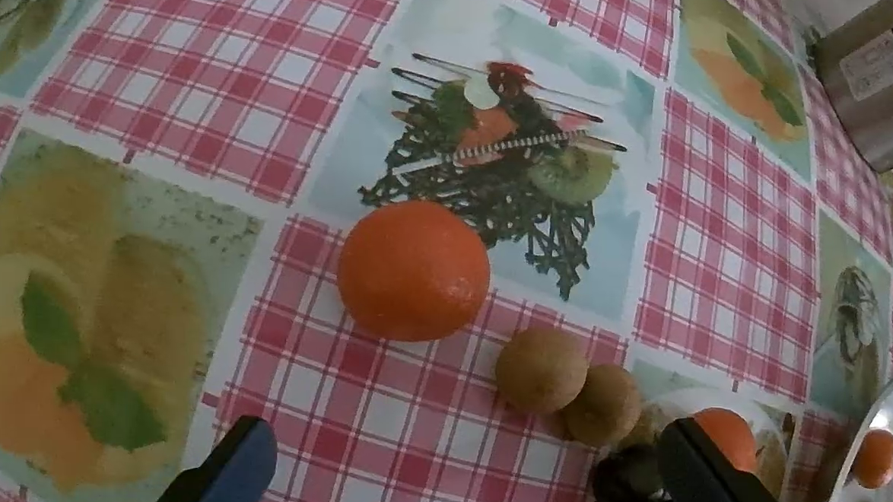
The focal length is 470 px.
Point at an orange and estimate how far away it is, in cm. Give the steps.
Location: (411, 263)
Edges: (338, 270), (489, 270)
Size in the image = 489 - 338 = 151 px
Real size ≈ 3.7 cm
Depth = focal length * real size / size in the image = 470 * 3.7 / 151 = 11.5 cm
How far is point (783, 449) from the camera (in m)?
0.176
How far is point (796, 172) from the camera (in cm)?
21.3
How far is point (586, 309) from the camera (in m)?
0.156
